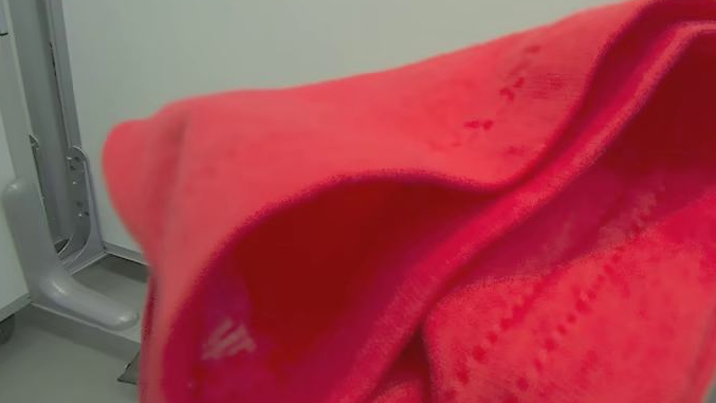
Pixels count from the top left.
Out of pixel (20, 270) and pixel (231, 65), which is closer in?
Going with pixel (231, 65).
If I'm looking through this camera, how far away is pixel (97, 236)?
That's 99.8 centimetres.
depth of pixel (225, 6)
Pixel (225, 6) sits about 70.1 centimetres away.
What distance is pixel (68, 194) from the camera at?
The camera is 94.7 centimetres from pixel (68, 194).
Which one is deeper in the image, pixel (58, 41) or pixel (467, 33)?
Pixel (58, 41) is farther.
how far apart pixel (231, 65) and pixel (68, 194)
~40.0 centimetres
